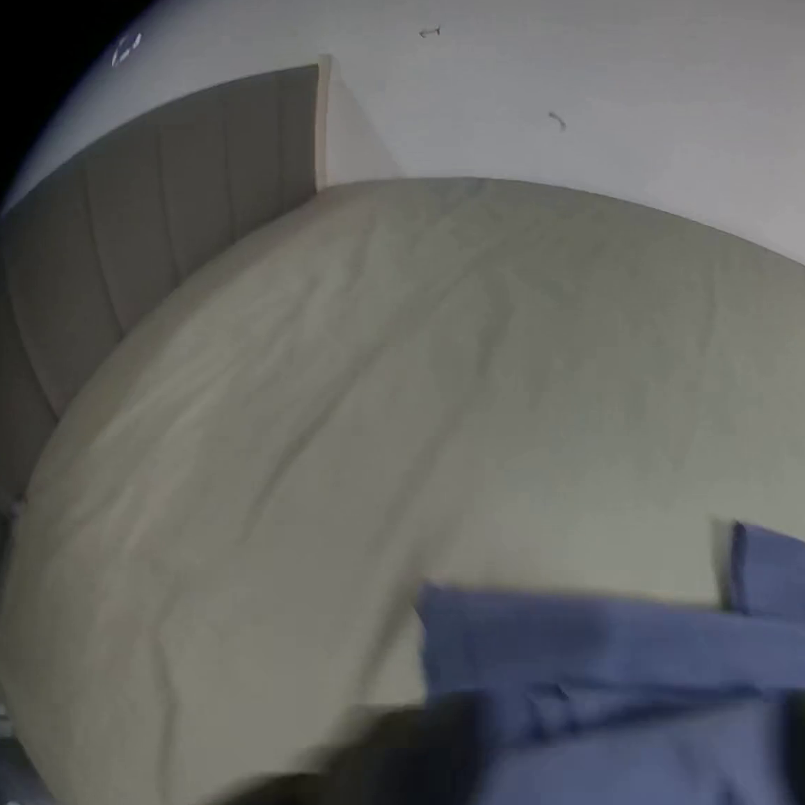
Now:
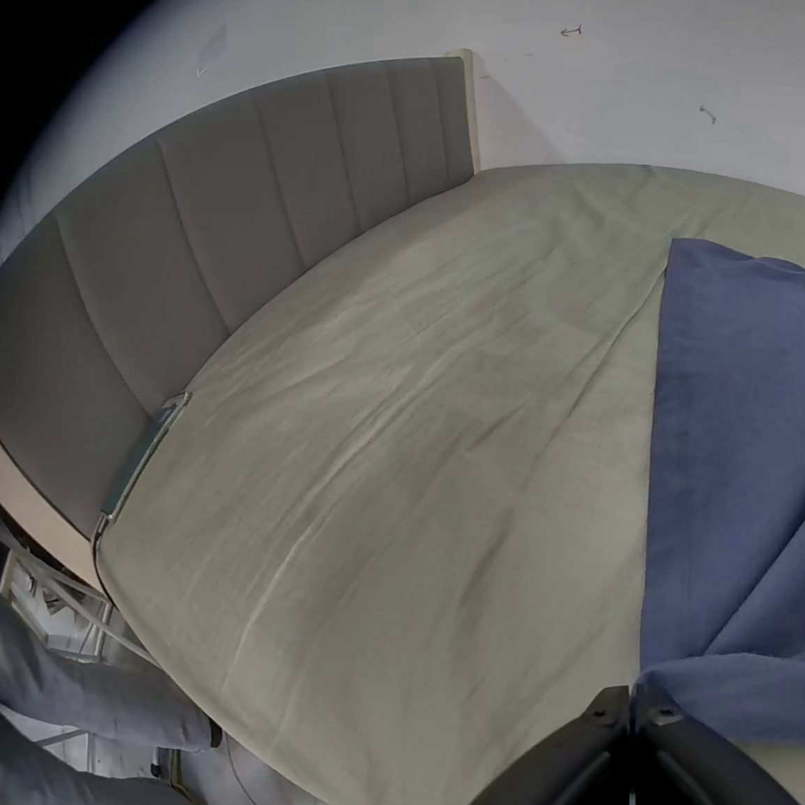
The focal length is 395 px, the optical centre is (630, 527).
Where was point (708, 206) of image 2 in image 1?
[505, 237]
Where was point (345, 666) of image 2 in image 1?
out of view
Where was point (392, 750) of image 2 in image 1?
out of view
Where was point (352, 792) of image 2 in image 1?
out of view
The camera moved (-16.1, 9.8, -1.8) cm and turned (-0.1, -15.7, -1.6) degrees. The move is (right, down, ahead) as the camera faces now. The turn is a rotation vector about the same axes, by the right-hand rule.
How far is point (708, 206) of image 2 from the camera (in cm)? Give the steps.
Same point in image 1: (505, 237)
Lens distortion: too large to triangulate
Depth by eye ≈ 48.1 cm
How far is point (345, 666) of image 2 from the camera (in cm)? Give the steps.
Same point in image 1: out of view, so can't triangulate
Depth by eye ≈ 13.5 cm
